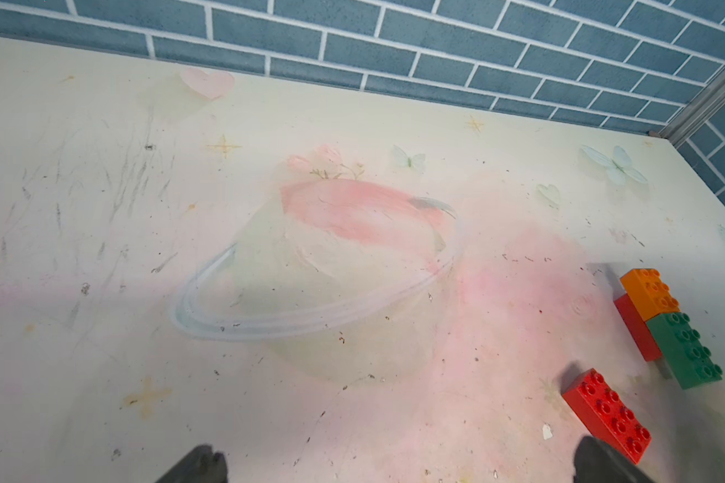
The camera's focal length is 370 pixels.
Input: how far left-right is the orange brick @ (649, 290) relative to the hand
Output: 9.8 inches right
Input: how far left-right is the dark green brick @ (683, 350) relative to the hand
Output: 10.3 inches right
Input: Along the tool's pointing axis, how far past the tip is the dark green brick @ (683, 350)?
Output: 7.8 inches
Input: How far off is the orange brick @ (649, 290) from whoever took this picture?
Output: 14.5 inches
